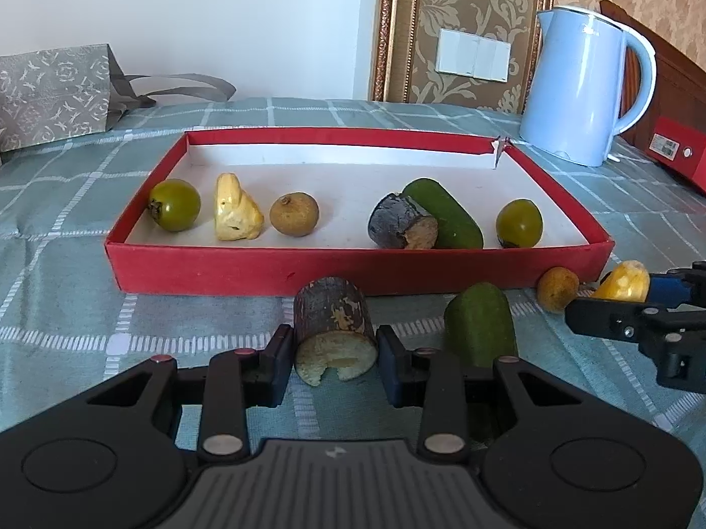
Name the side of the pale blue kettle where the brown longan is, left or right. left
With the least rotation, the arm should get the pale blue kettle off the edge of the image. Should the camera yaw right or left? left
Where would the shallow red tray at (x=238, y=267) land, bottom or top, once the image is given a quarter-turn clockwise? top
